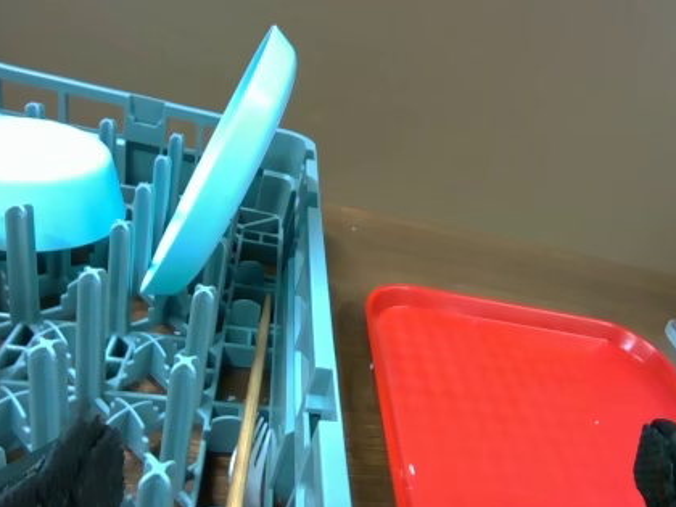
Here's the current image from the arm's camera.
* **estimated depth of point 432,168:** 24.6 inches
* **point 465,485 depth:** 12.1 inches
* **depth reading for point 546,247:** 26.7 inches
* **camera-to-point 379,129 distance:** 23.7 inches
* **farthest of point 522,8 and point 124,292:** point 522,8
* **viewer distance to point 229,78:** 22.5 inches
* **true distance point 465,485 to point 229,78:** 18.2 inches
